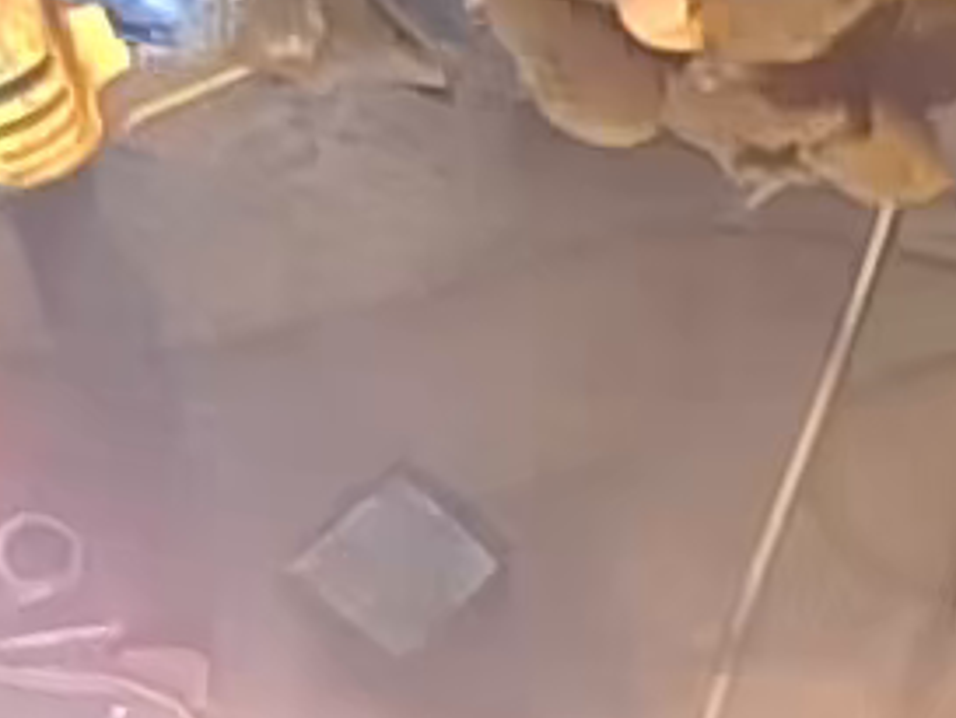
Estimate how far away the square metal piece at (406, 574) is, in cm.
135.9
